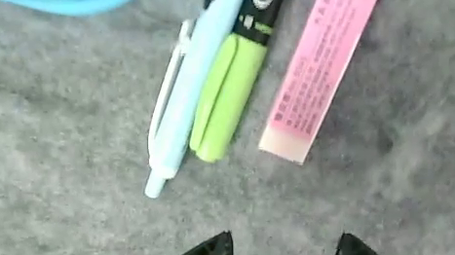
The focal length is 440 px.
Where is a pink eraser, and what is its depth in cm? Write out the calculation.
Position in the image: (322, 54)
Opposite edges: (297, 48), (346, 69)
Apparent span = sqrt((346 - 297)^2 + (69 - 48)^2) = 53 px
Physical span: about 1.6 cm
Distance from the camera = focal length * physical span / apparent span = 440 * 1.6 / 53 = 13.3 cm
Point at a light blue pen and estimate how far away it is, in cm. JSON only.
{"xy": [189, 91], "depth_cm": 14.4}
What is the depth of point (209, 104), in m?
0.143
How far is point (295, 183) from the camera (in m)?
0.157
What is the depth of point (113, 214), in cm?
16.3
